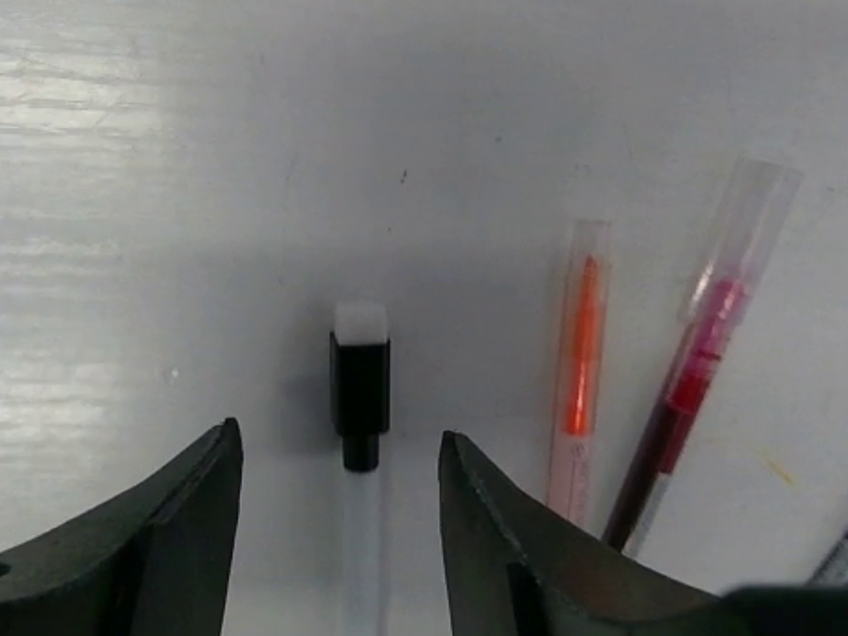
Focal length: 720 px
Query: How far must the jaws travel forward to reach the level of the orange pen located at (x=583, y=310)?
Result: 40 mm
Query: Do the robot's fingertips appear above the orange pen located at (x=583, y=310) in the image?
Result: no
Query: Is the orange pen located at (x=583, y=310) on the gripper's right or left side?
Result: right
